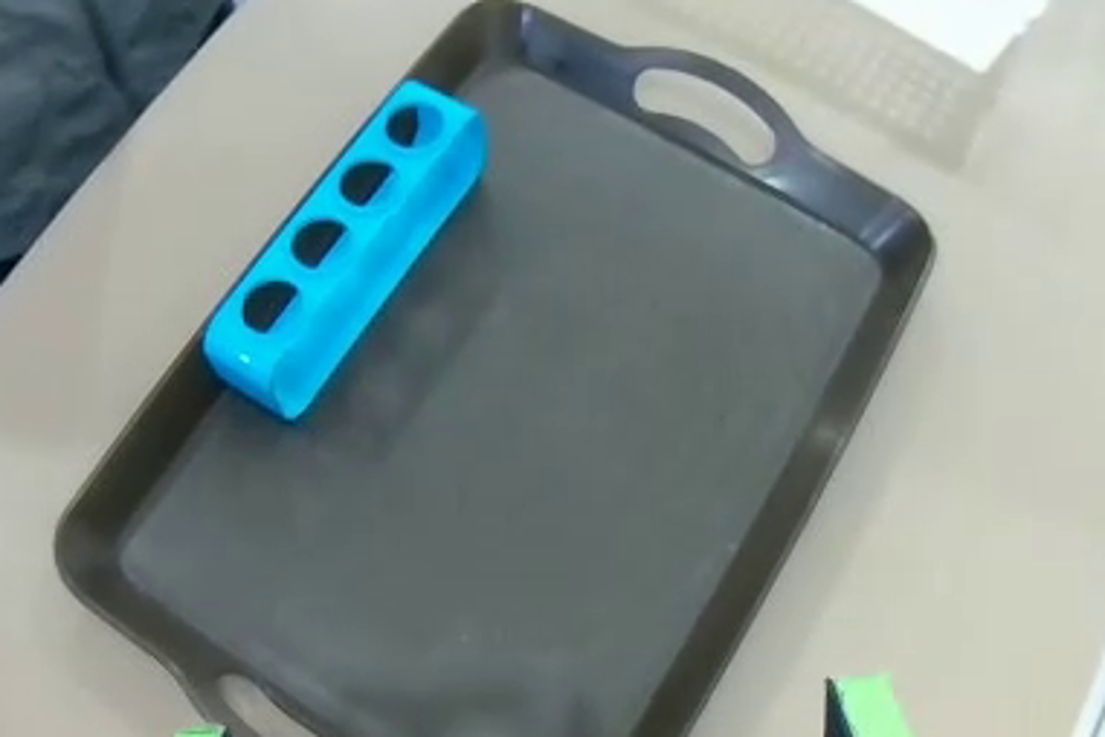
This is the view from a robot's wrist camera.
How long is the blue tube rack located at column 317, row 288 please?
=> ~17.2cm
